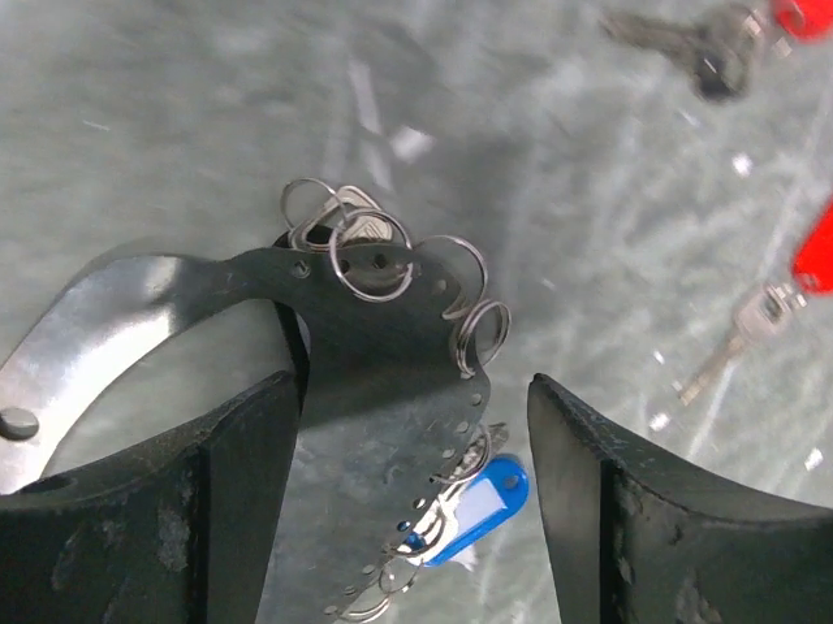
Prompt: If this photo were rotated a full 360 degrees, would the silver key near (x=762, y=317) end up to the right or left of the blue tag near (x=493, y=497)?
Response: right

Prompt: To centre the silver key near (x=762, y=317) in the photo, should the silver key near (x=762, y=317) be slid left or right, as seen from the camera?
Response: left

